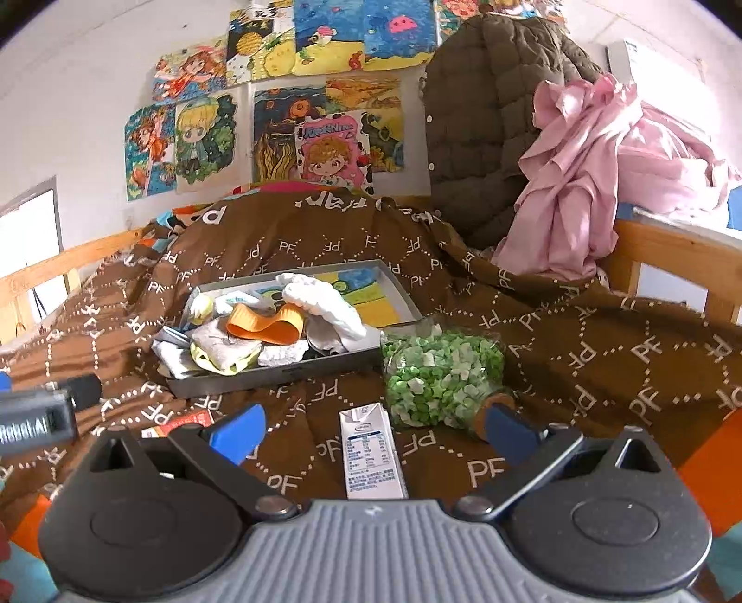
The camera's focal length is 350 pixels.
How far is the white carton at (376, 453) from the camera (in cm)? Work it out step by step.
Physical size ~ 4.2 cm
Endpoints: (343, 461), (395, 449)
Apparent size = sqrt((395 - 343)**2 + (461 - 449)**2) = 53 px
Distance = focal length * physical size / apparent size = 350 * 4.2 / 53 = 27.7 cm
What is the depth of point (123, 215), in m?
1.103
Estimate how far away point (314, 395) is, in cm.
41.5
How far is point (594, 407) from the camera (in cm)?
25.8
